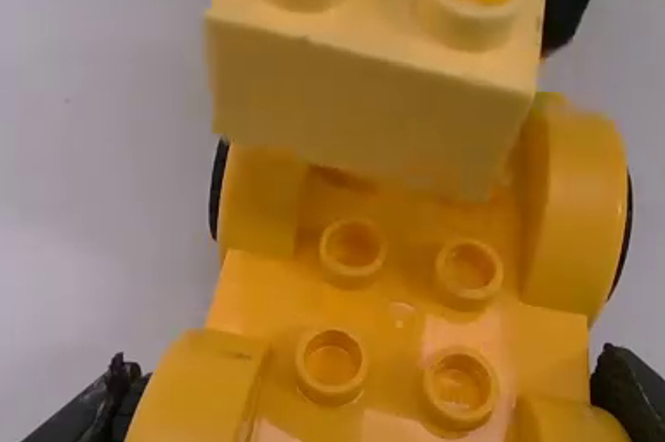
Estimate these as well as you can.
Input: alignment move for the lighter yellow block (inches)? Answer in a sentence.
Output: To aim the arm at the lighter yellow block, jog it 0.1 in right and 2.2 in up.
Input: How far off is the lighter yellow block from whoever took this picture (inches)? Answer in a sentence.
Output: Measured from the camera, the lighter yellow block is 2.7 in away.
